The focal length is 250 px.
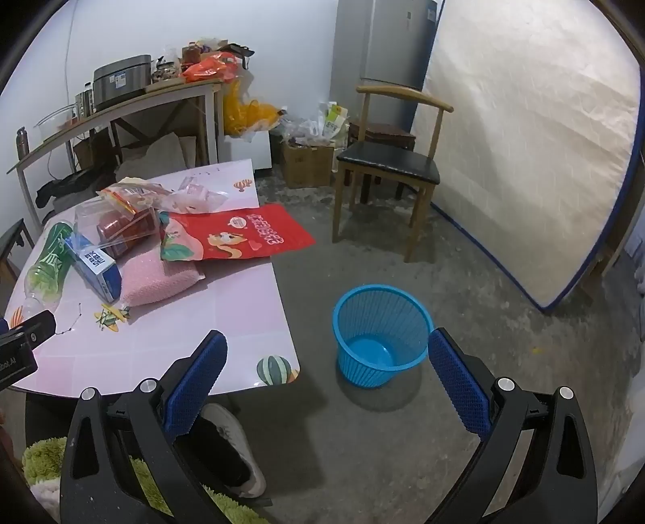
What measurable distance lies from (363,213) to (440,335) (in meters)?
1.279

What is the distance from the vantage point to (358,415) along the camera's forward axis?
1.854 ft

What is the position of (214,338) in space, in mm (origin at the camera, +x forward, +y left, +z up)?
(96, 48, -32)

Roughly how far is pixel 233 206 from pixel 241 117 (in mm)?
1414

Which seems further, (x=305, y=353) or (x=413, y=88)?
(x=413, y=88)

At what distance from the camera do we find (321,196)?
1439 millimetres

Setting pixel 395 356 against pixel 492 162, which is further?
pixel 492 162

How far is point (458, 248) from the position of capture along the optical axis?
46.51 inches

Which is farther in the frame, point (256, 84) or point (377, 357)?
point (256, 84)

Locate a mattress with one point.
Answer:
[531, 153]

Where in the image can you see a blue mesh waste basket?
[381,330]

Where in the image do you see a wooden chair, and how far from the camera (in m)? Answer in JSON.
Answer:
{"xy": [386, 169], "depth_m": 0.825}

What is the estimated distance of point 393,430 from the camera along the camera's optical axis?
0.536 meters

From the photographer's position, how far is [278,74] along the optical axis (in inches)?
62.71

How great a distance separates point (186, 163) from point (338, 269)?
1.093m

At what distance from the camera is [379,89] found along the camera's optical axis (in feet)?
2.929

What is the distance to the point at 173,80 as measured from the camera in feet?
1.854

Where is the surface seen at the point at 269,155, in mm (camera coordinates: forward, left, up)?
(1566, 405, 752)

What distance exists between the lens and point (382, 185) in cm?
163.6

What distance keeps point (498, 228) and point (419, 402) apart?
971mm
